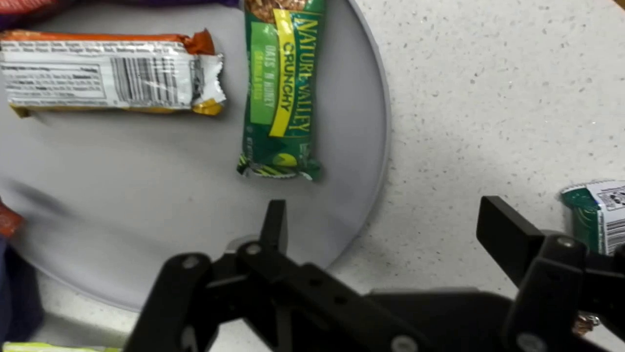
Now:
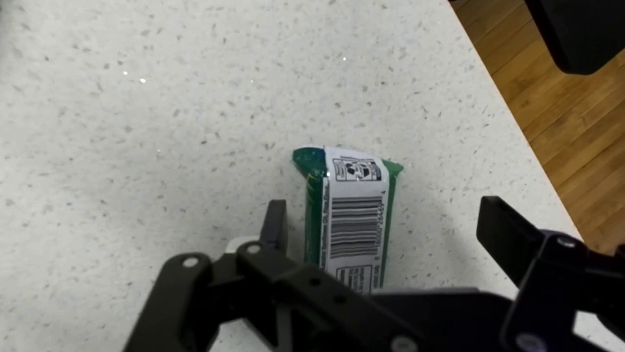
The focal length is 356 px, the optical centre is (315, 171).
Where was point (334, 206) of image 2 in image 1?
[608, 228]
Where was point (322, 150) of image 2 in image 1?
[586, 189]
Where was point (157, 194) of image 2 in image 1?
[470, 241]
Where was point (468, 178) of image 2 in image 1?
out of view
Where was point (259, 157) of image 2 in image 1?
[535, 203]
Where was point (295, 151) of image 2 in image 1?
[563, 194]
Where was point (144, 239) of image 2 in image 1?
[463, 270]
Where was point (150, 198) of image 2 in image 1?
[465, 245]
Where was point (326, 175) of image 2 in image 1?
[599, 208]
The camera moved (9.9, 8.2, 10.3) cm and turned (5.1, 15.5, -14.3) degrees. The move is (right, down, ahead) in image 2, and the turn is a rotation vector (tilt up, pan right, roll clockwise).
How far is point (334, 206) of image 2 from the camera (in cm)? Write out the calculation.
Same point in image 1: (608, 228)
Lens distortion: small
Corrected for the turn = (608, 228) rotated by (-5.1, -15.5, 14.3) degrees = (456, 301)
Parallax in x = 456 - 334 = 122 px
Pixels from centre = 456 - 315 = 141 px
Depth = (focal length · move right - pixels from centre · move ahead) / parallax = (356 · 9.9 - 141 · 10.3) / 122 = (3524.4 - 1452.3) / 122 = 2072.1 / 122 = 17.0 cm
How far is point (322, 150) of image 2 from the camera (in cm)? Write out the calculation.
Same point in image 1: (586, 189)
Lens distortion: small
Corrected for the turn = (586, 189) rotated by (-5.1, -15.5, 14.3) degrees = (446, 263)
Parallax in x = 446 - 322 = 124 px
Pixels from centre = 446 - 315 = 131 px
Depth = (focal length · move right - pixels from centre · move ahead) / parallax = (356 · 9.9 - 131 · 10.3) / 124 = (3524.4 - 1349.3) / 124 = 2175.1 / 124 = 17.5 cm
